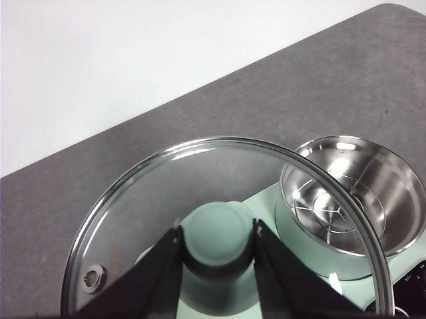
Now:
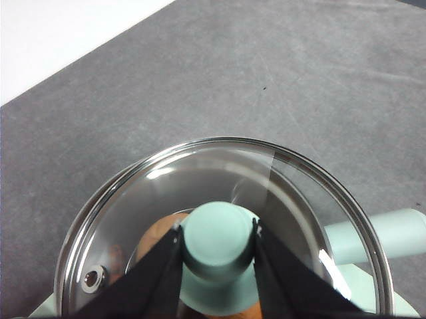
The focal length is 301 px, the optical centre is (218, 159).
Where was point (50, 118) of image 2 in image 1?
[228, 102]
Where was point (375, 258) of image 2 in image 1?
moved
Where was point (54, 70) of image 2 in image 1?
[231, 70]
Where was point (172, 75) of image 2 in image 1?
[313, 88]
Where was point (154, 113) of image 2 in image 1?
[298, 113]
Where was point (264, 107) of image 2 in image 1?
[383, 126]
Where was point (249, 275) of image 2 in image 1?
moved
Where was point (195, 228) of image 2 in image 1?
moved
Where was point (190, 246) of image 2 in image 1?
moved
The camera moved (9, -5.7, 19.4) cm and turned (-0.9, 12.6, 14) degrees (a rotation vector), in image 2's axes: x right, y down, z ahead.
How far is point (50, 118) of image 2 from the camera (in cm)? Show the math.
Match in image 1: (228, 102)
Lens distortion: small
With the camera's turn undone = (228, 102) rotated by (0.9, -12.6, -14) degrees = (147, 103)
Disparity in x = 147 - 50 = 97 px
Pixels from centre = 147 - 218 = -71 px
Depth = (focal length * move right - pixels from centre * move ahead) / disparity = (301 * 9 - (-71) * 19.4) / 97 = (2709 - (-1377.4)) / 97 = 4086.4 / 97 = 42.1 cm
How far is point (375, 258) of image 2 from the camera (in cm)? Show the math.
Match in image 1: it moved, so can't triangulate
Depth: about 15.0 cm
